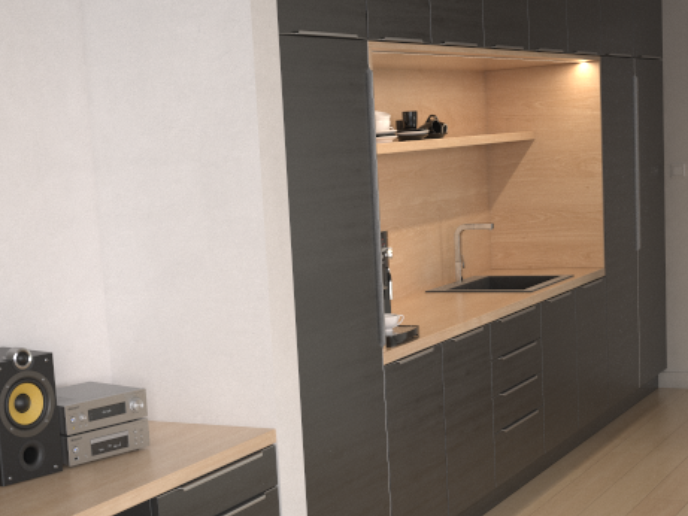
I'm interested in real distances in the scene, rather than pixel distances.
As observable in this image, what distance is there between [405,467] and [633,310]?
2991mm

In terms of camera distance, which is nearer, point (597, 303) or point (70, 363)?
point (70, 363)

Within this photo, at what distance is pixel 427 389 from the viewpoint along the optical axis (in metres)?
4.90

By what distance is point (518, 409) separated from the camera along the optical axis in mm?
5759

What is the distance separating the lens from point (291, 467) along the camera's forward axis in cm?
398

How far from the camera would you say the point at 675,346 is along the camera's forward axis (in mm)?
7987

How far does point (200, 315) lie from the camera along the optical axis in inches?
157

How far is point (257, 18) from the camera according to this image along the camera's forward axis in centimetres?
383

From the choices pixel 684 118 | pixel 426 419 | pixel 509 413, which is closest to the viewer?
pixel 426 419

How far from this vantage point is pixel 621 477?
6.03 metres

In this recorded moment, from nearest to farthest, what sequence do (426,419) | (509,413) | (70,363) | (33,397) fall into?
(33,397), (70,363), (426,419), (509,413)

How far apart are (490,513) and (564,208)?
6.48 feet

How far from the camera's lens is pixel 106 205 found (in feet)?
13.4

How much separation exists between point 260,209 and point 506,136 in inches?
117

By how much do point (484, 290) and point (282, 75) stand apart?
2947 mm

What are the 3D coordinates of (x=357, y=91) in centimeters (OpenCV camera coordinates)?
(4, -54, 440)

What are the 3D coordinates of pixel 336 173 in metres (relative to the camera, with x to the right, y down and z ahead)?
(-0.03, -0.27, 4.26)

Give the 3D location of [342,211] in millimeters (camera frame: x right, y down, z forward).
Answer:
(-7, -149, 4294)

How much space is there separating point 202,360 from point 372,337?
0.72 meters

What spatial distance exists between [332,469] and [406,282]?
81.0 inches

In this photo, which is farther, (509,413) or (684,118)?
(684,118)

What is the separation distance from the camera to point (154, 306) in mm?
4054
